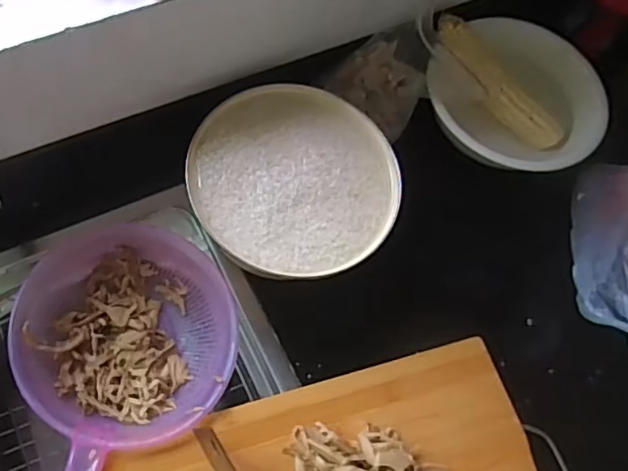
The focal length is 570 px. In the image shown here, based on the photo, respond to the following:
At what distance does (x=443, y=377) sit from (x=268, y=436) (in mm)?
182

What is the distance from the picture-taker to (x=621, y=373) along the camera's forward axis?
2.155ft

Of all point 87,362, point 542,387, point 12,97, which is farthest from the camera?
point 542,387

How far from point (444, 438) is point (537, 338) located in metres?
0.16

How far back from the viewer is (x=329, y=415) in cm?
55.0

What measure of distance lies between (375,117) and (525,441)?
1.145ft

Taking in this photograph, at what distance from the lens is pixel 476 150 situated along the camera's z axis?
2.240 feet

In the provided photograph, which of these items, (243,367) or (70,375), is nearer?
(70,375)

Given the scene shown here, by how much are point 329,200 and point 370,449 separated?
22.5cm

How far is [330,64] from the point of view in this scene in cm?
63.2

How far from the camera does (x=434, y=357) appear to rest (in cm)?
60.4

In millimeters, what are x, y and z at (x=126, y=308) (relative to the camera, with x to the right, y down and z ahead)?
(-199, 78, 581)

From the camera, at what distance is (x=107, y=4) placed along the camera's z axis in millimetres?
423

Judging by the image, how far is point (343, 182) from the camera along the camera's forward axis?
22.19 inches

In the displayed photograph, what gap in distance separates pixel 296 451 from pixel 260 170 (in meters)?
0.26

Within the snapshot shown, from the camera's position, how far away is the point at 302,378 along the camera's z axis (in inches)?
22.79

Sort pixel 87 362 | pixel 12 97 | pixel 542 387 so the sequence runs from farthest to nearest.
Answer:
pixel 542 387 → pixel 87 362 → pixel 12 97

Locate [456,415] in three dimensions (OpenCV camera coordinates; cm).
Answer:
(12.7, 17.0, 58.3)

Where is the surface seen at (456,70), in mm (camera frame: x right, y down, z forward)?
(146, -179, 664)

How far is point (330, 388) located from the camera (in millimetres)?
561

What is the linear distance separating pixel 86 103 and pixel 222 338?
0.876ft

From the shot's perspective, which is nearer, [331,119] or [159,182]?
[331,119]

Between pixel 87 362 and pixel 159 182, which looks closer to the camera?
pixel 87 362
